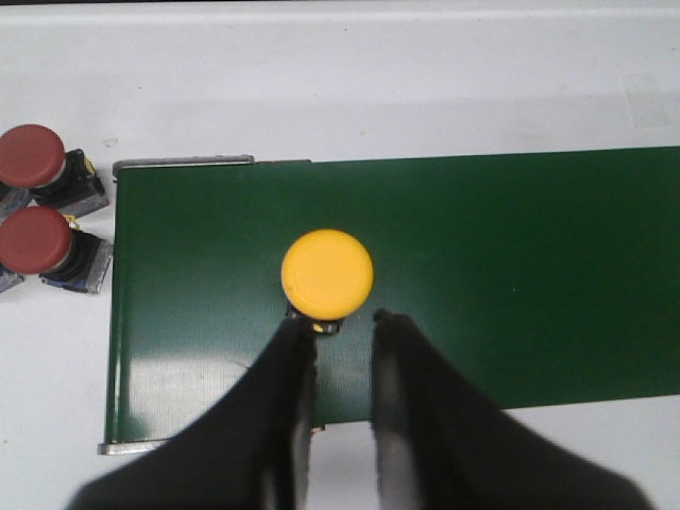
If this camera image were flipped horizontally twice, which side of the red button at column 36, row 238 would the yellow button at column 326, row 270 be on: left or right? Return JSON.
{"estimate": "right"}
To slide the red button at column 36, row 238 horizontally in the image until it touches the yellow button at column 326, row 270, which way does the red button at column 36, row 238 move, right or left? Return JSON.
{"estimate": "right"}
